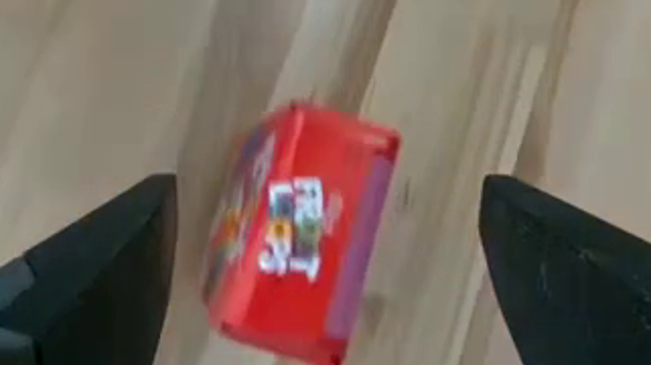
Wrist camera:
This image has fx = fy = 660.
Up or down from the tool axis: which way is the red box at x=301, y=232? down
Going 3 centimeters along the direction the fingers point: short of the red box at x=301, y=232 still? yes
